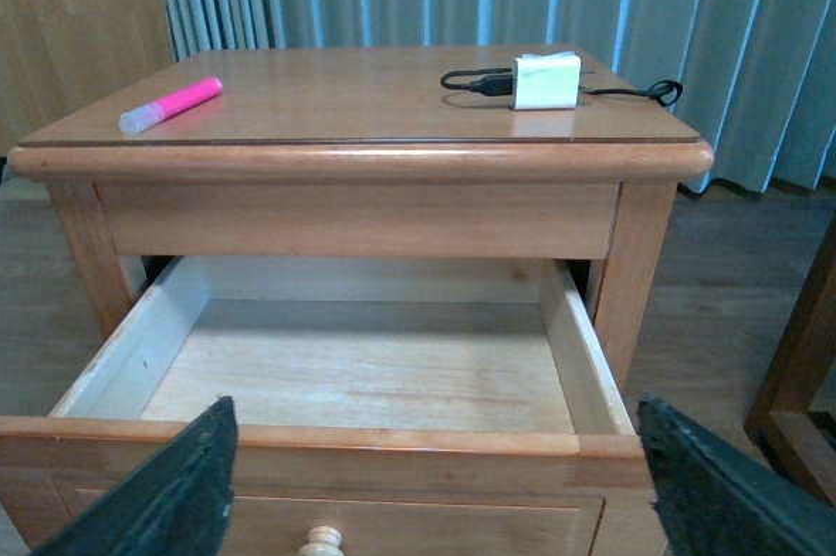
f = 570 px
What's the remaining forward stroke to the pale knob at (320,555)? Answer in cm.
10.5 centimeters
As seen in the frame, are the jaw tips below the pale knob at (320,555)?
no
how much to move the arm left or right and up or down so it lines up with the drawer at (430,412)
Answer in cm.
right by 2.8 centimeters; down by 23.1 centimeters
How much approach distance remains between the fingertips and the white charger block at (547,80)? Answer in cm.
36.9 centimeters
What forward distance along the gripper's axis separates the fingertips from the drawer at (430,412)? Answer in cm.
25.0 centimeters
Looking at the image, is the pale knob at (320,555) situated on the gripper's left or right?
left
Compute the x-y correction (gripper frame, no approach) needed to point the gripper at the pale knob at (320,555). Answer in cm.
left by 4.1 centimeters; down by 19.6 centimeters
